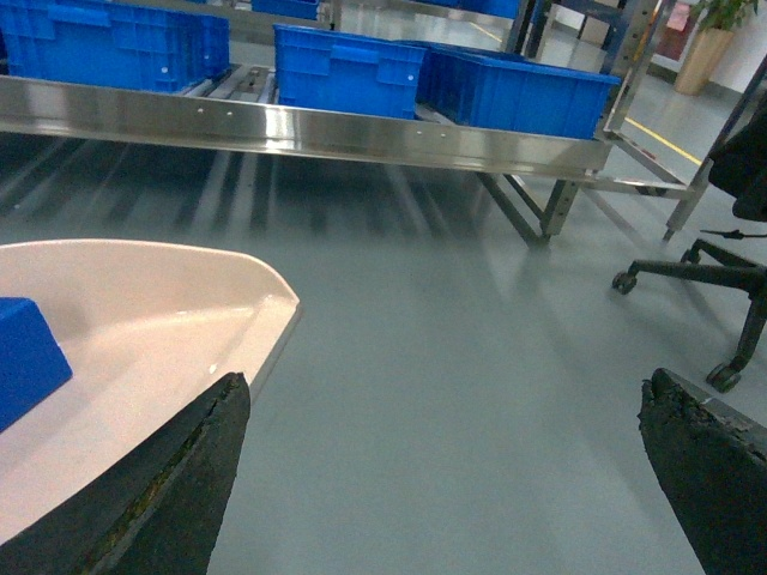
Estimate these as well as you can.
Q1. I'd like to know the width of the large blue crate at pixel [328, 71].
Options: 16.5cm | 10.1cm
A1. 16.5cm

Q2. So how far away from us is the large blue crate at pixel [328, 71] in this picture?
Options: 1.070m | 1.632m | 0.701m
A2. 1.070m

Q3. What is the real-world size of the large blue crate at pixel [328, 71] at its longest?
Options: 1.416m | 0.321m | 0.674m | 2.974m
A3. 0.321m

